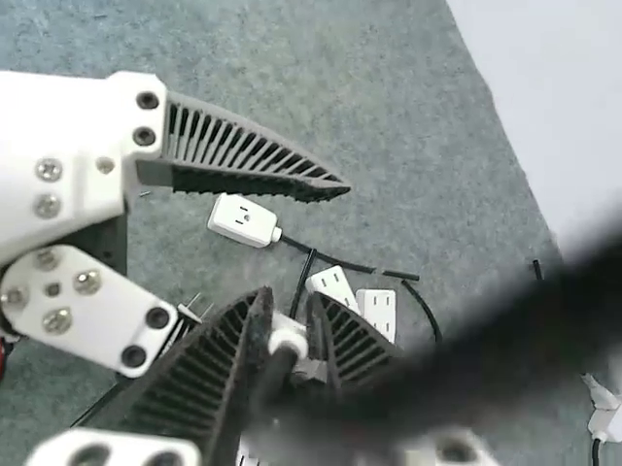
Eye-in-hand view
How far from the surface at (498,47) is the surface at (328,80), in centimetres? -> 20.5 cm or so.
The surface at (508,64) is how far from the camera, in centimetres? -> Approximately 48.3 cm.
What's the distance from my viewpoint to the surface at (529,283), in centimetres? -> That's 45.7 cm.
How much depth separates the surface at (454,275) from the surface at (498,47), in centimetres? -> About 6.6 cm.
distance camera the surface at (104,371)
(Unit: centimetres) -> Estimated at 29.5 cm.
